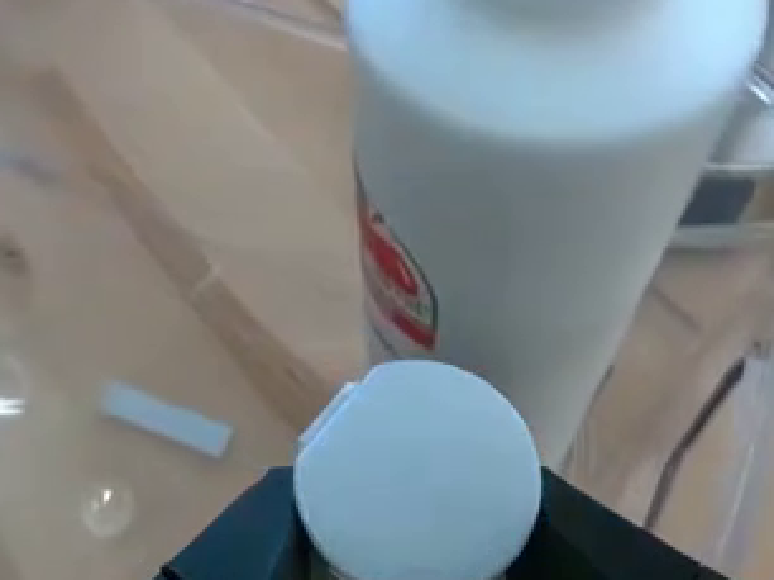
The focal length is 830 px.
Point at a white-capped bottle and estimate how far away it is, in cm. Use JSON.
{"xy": [416, 497], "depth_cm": 9.1}
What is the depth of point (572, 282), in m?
0.110
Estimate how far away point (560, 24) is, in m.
0.087
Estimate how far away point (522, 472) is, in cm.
9.3
